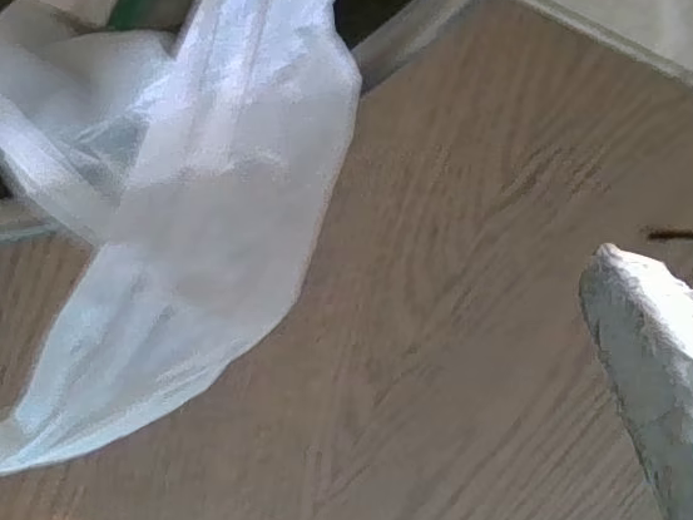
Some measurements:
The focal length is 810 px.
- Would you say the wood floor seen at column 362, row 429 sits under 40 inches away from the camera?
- yes
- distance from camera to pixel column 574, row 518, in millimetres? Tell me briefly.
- Pixel column 574, row 518 is at a depth of 508 millimetres.
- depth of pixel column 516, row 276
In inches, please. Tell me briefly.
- Along the camera's viewing axis, pixel column 516, row 276 is 18.5 inches out.
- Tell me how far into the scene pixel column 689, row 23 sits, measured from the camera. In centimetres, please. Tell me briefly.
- The distance from the camera to pixel column 689, row 23 is 43.0 centimetres.
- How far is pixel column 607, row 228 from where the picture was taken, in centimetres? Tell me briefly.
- The camera is separated from pixel column 607, row 228 by 47.0 centimetres.
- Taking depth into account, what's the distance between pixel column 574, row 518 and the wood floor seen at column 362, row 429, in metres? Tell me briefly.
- Pixel column 574, row 518 and the wood floor seen at column 362, row 429 are 0.146 metres apart.
